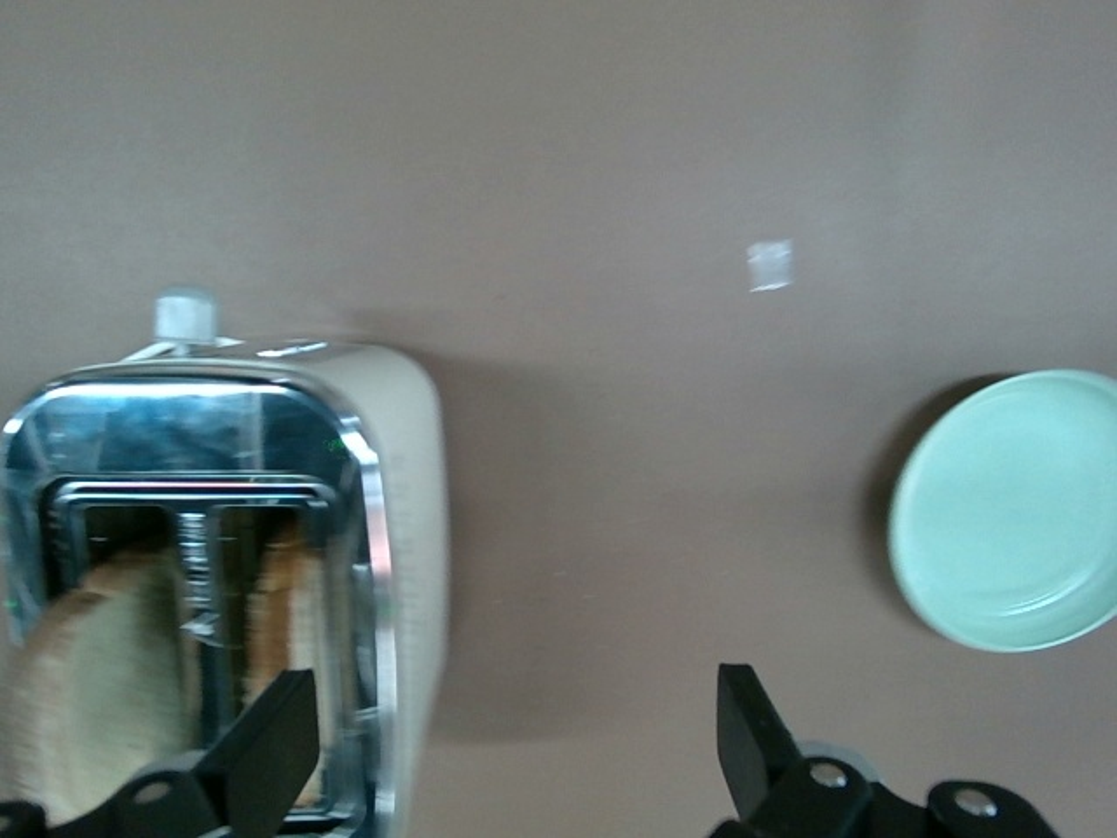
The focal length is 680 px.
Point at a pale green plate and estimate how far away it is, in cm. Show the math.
Pixel: (1002, 528)
Edge pixels: (1002, 381), (1002, 650)
Span in pixels = 650 - 381 = 269 px
True span ≈ 19.3 cm
Distance = focal length × true span / span in pixels = 680 × 19.3 / 269 = 48.8 cm
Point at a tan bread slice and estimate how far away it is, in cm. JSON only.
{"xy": [288, 594], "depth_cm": 27.8}
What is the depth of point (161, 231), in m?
0.415
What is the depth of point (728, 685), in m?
0.139
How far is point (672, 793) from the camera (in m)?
0.504
